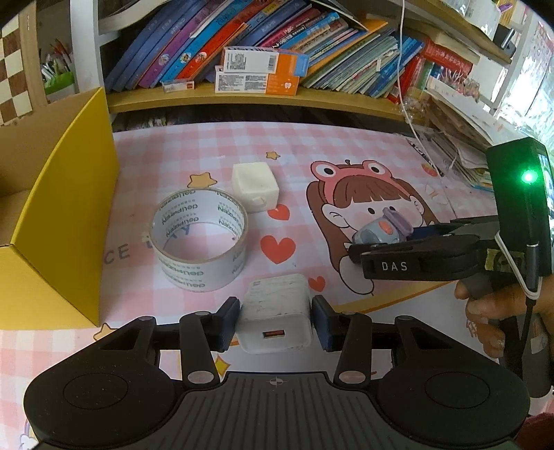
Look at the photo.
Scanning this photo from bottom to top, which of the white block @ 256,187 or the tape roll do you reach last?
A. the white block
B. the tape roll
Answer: A. the white block
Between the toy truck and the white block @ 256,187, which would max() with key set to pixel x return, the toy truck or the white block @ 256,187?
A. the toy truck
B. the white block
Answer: A. the toy truck
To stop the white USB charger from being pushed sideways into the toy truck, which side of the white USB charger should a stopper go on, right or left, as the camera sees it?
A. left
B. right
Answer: B. right
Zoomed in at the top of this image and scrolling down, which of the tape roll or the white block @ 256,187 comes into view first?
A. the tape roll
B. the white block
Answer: B. the white block
